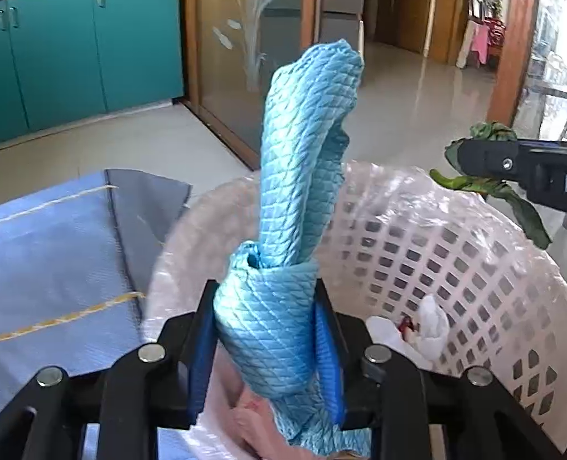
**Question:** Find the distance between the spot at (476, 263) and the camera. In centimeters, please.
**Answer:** 27.0

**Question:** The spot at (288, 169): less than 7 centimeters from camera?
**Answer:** no

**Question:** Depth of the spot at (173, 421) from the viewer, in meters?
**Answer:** 0.065

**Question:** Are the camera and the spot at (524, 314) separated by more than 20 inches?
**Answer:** no

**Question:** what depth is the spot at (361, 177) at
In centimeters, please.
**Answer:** 29.0

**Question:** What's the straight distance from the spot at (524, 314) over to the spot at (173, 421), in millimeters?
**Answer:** 264

